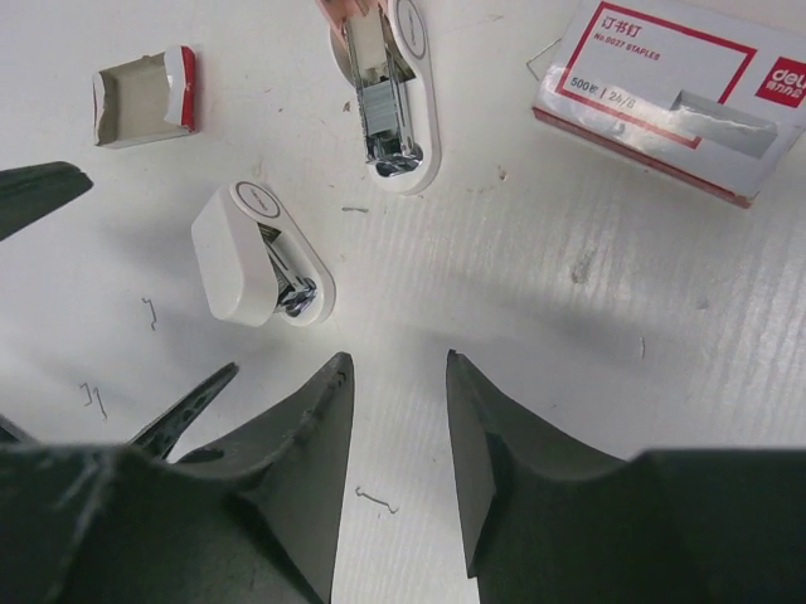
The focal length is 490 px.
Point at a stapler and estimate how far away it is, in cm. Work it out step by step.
Pixel: (379, 38)
Opposite edges: (358, 99), (431, 77)
Apparent size = sqrt((431 - 358)**2 + (99 - 77)**2) = 76 px
Actual size ~ 2.8 cm
Distance = focal length * actual size / apparent size = 490 * 2.8 / 76 = 18.1 cm
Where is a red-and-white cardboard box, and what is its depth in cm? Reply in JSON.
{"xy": [144, 95], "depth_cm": 25.0}
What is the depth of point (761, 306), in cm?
13.6
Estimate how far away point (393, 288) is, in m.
0.192
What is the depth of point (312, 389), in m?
0.111
